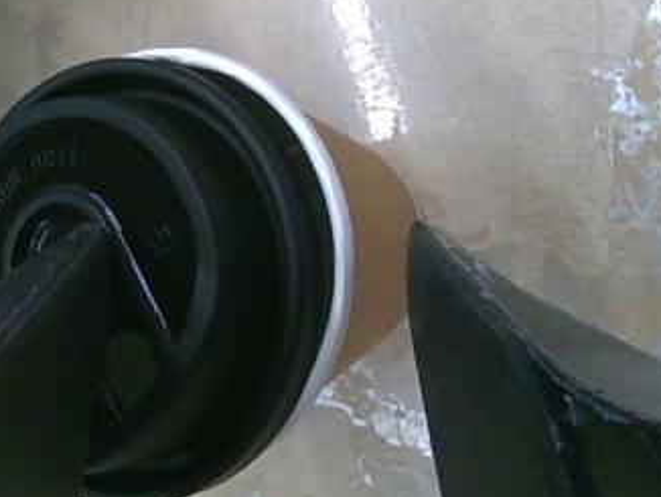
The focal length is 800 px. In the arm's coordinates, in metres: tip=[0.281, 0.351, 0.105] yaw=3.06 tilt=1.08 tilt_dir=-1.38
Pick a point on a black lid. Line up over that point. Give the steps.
Black lid: pixel (153, 278)
Spot straight below the gripper: (259, 242)
Gap right in the picture ≈ -0.013 m
Gap up in the picture ≈ -0.006 m
Picture right, in the arm's axes = (cos(yaw), sin(yaw)) = (cos(3.06), sin(3.06)) = (-0.997, 0.082)
Picture up, in the arm's axes = (-sin(yaw), cos(yaw)) = (-0.082, -0.997)
Move = gap right * picture right + gap up * picture up = -0.013 * (-0.997, 0.082) + (-0.006) * (-0.082, -0.997) = (0.013, 0.005) m
Goal = tip + move = (0.281, 0.351) + (0.013, 0.005) = (0.294, 0.356) m
Distance to move = sqrt(0.013^2 + 0.005^2) = 0.014 m
Lined up before moving (within 0.02 m)? 0.014 < 0.02, so yes
